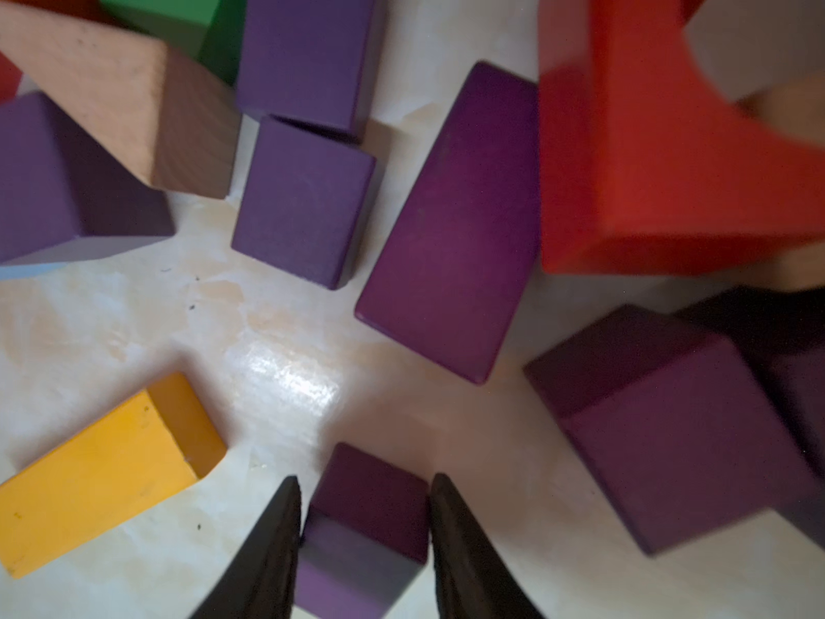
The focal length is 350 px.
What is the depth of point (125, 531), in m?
0.12
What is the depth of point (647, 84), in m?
0.05
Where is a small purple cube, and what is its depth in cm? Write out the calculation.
Pixel: (365, 530)
Edge pixels: (305, 518), (420, 570)
Size in pixels = √((420 − 305)² + (570 − 518)²) = 126 px
Physical size ≈ 2.9 cm
Distance = focal length × physical size ÷ size in pixels = 350 × 2.9 ÷ 126 = 8.1 cm
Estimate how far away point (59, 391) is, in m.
0.12
